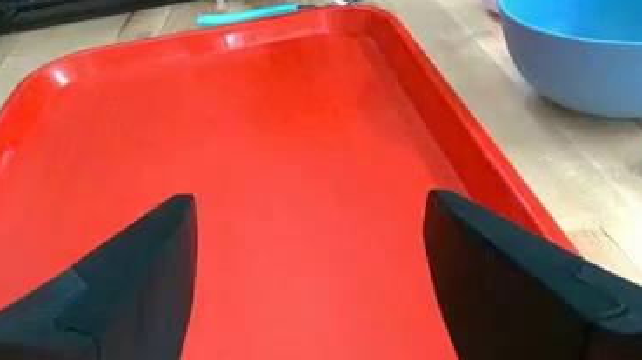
the tray at x=246, y=134 lateral side vs the fingertips: Left.
the tray at x=246, y=134 depth along approach from fingertips: 277 millimetres.
